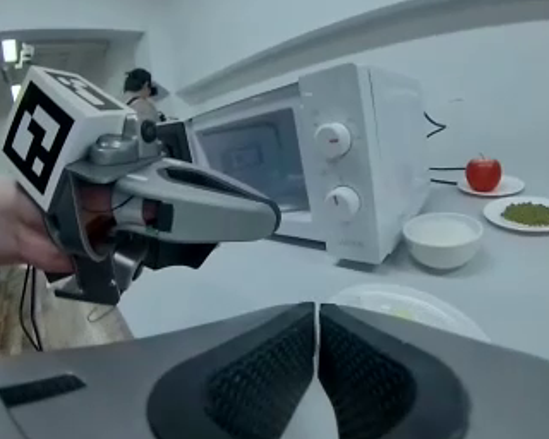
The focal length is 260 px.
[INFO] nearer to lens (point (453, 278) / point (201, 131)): point (453, 278)
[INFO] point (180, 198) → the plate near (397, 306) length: 22 centimetres
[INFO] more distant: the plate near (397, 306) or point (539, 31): point (539, 31)
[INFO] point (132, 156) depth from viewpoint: 17 centimetres
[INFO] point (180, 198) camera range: 16 centimetres
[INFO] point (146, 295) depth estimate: 39 centimetres
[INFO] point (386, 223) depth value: 30 centimetres
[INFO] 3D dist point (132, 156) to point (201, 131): 39 centimetres
